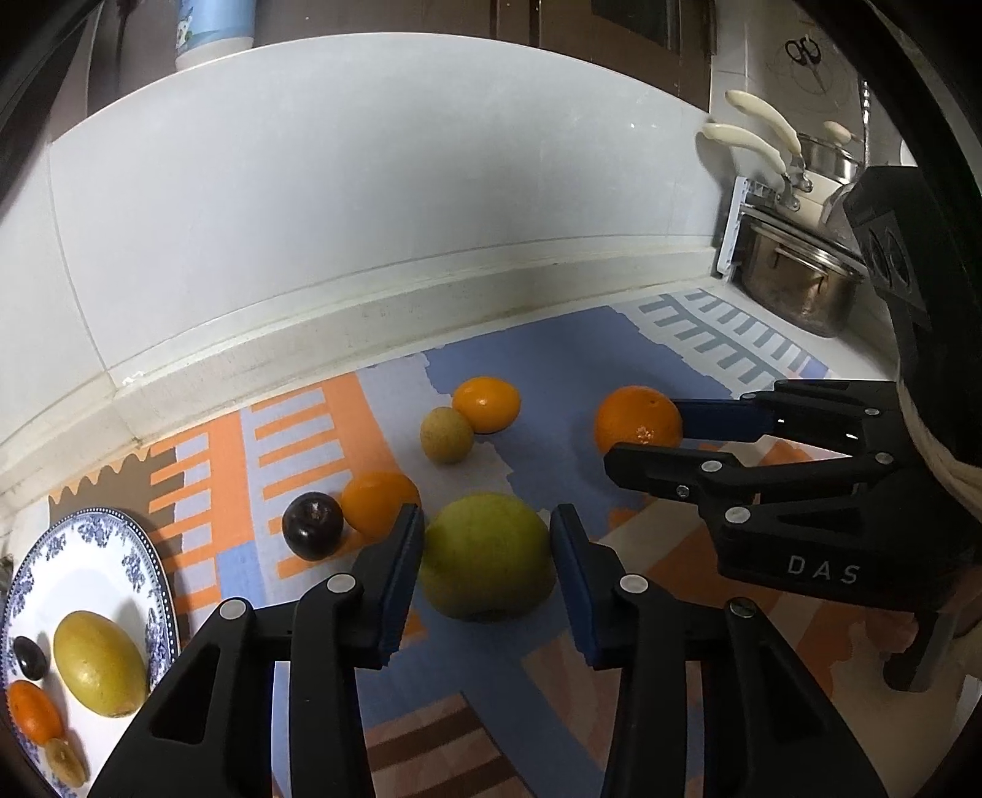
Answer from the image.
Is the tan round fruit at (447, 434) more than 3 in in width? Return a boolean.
False

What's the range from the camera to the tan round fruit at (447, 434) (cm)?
It's 18.7 cm away.

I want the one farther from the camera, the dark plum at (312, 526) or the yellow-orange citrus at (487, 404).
The yellow-orange citrus lies farther out.

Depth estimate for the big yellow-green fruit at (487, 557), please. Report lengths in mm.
The camera is 106 mm from the big yellow-green fruit at (487, 557).

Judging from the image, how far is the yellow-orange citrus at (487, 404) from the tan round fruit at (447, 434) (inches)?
That's roughly 1.1 in.

